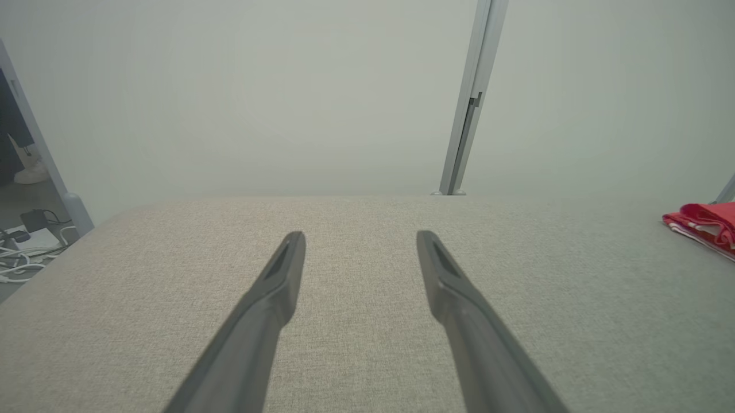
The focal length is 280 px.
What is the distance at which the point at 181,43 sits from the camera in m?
0.55

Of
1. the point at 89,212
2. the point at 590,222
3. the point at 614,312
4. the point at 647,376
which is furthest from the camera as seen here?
the point at 89,212

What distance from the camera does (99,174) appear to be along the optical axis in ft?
2.15

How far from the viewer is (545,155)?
0.79 meters

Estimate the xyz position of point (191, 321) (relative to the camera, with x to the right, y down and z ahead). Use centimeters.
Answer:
(-14.9, 8.8, 23.0)

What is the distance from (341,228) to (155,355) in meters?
0.22

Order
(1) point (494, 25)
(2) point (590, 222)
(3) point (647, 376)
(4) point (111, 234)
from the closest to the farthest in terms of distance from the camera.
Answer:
(3) point (647, 376)
(4) point (111, 234)
(2) point (590, 222)
(1) point (494, 25)

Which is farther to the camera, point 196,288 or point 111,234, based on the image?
point 111,234

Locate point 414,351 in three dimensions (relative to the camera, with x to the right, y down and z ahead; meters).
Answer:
(0.036, 0.106, 0.218)

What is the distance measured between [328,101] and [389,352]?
0.58 m

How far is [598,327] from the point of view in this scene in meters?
0.25

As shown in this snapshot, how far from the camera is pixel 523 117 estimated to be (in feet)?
2.38

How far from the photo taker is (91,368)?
192mm

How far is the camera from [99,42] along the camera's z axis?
20.81 inches

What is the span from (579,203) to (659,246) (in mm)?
134

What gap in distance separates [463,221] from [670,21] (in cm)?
81.6

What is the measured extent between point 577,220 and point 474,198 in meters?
0.16

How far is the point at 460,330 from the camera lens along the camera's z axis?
70 mm

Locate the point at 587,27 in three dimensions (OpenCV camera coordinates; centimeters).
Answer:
(51.2, -44.4, 63.1)

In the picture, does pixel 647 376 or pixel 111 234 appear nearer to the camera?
pixel 647 376

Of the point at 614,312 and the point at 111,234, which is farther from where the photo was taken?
the point at 111,234

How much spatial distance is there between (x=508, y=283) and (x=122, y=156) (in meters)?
0.84

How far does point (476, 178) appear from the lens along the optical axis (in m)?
0.80
